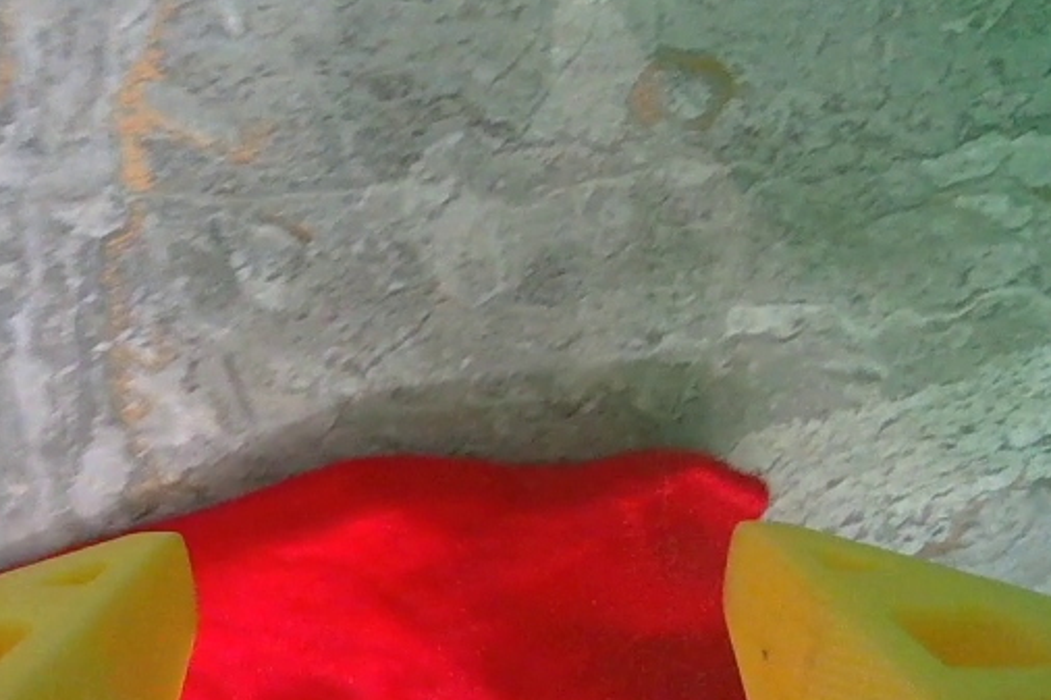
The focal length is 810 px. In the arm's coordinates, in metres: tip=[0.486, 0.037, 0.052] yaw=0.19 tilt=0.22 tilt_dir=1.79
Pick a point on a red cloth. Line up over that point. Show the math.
Red cloth: at (410, 607)
Where the gripper would land: (460, 481)
Offset right in the image ~ -0.007 m
Offset up in the image ~ -0.019 m
Image right, in the arm's axes = (cos(yaw), sin(yaw)) = (cos(0.19), sin(0.19)) = (0.982, 0.189)
Image up, in the arm's axes = (-sin(yaw), cos(yaw)) = (-0.189, 0.982)
Move = offset right * image right + offset up * image up = -0.007 * (0.982, 0.189) + (-0.019) * (-0.189, 0.982) = (-0.003, -0.020) m
New position = tip + move = (0.486, 0.037) + (-0.003, -0.020) = (0.483, 0.017) m
Length of the move = sqrt((-0.003)**2 + (-0.020)**2) = 0.02022 m
Lined up before the move (within 0.02 m)? 0.02022 >= 0.02, so no
